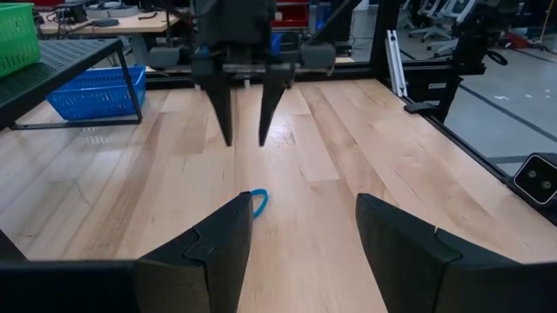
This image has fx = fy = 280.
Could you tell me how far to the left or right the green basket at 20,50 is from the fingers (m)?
left 0.282m
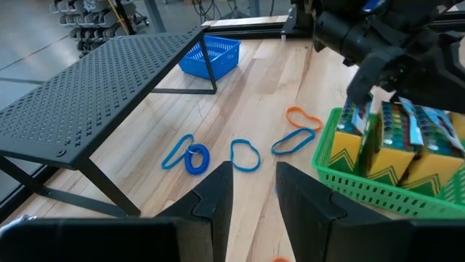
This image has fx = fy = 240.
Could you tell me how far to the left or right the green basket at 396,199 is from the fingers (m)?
right 0.153m
